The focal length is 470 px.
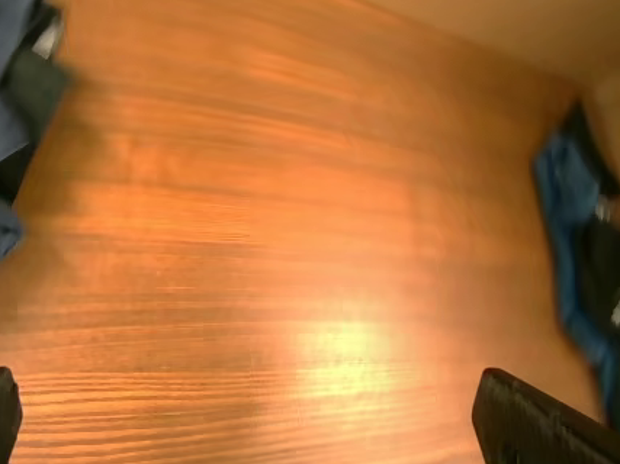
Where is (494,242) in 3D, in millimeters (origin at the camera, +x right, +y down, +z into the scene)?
(259, 15, 708)

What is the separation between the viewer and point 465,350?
0.616 m

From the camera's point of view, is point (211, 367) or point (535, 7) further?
point (535, 7)

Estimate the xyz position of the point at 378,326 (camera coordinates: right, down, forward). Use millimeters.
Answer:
(75, 107, 549)

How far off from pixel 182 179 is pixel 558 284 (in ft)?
1.968

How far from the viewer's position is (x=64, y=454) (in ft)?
1.122

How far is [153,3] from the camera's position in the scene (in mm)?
494

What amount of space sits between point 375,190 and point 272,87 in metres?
0.180

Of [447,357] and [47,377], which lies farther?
[447,357]

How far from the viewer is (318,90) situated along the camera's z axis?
0.595 m

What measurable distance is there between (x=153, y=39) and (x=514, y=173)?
0.585 metres

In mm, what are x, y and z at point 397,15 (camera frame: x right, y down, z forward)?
(130, -330, 730)

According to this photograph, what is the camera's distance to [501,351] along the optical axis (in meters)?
0.654

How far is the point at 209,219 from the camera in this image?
46.4 centimetres

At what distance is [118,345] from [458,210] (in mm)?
488

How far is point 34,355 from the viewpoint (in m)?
0.346

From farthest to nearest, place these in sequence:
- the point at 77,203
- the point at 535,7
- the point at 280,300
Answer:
the point at 535,7
the point at 280,300
the point at 77,203

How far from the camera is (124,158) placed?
430mm

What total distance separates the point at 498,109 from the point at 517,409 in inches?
31.84

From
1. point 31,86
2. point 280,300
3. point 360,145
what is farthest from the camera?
point 360,145

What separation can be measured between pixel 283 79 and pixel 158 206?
0.774ft

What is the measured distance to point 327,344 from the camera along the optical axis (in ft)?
1.651

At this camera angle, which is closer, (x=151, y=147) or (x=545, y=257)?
(x=151, y=147)
